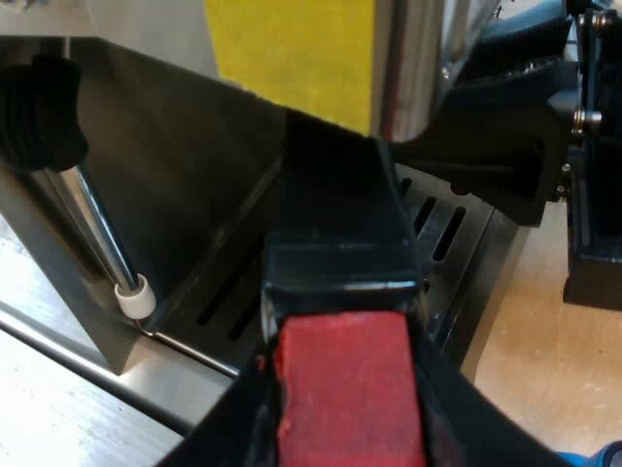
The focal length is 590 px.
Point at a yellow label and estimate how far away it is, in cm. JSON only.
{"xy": [291, 49], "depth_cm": 7.9}
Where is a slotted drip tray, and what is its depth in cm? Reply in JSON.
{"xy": [437, 220], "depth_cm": 29.0}
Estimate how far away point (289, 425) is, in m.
0.082
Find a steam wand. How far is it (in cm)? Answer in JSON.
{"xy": [102, 233], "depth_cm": 19.4}
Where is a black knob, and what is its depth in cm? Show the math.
Pixel: (40, 113)
Edge pixels: (44, 54), (44, 168)
Apparent span = 168 - 54 = 114 px
Real span: about 2.8 cm
Distance = focal length * real span / apparent span = 590 * 2.8 / 114 = 14.5 cm
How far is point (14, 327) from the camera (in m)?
0.259
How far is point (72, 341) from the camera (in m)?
0.250
